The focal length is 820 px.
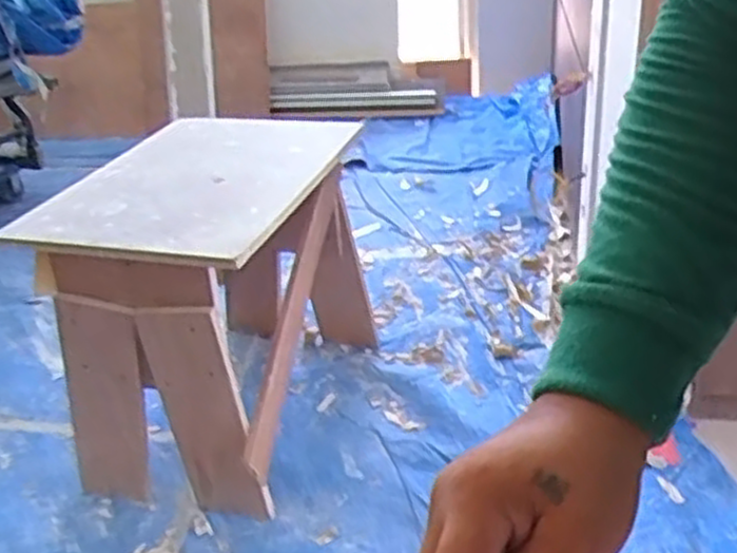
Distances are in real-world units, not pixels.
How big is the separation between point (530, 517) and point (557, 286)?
1691 millimetres

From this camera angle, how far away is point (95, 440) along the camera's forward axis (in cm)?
147.8

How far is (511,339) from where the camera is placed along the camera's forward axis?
69.64 inches

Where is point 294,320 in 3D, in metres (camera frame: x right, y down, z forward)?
(-0.129, 0.077, 1.448)

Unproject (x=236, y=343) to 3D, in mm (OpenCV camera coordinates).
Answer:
(-300, 153, 1894)

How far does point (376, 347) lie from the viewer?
1.83 m

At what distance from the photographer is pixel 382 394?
1.67 meters

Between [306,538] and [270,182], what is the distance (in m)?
0.60

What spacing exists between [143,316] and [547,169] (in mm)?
1477

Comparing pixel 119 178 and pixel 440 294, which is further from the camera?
pixel 440 294

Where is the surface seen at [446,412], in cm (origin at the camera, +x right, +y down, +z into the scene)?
(15.2, 26.3, 159.2)

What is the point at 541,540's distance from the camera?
0.32m

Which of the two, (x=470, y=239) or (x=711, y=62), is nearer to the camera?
(x=711, y=62)

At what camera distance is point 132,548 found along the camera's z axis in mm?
1442

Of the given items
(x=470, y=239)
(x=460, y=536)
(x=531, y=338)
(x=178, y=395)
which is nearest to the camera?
(x=460, y=536)

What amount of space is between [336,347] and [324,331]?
4.6 cm

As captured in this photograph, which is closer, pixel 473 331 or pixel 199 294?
pixel 199 294

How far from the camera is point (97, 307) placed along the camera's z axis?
1.30m

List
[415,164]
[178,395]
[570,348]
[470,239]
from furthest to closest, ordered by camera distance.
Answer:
1. [415,164]
2. [470,239]
3. [178,395]
4. [570,348]

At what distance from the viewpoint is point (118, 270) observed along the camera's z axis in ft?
4.30

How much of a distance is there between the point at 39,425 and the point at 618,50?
140.0 cm

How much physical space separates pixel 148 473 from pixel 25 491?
0.783 feet

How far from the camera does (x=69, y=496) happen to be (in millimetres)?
1533
